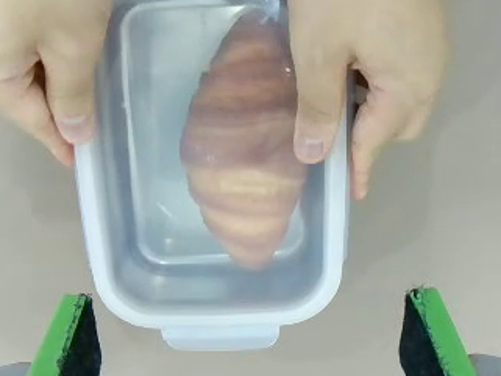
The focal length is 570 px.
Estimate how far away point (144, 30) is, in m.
0.307
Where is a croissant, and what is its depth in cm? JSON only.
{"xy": [245, 139], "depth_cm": 28.2}
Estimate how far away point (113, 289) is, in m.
0.293
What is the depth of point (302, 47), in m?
0.224
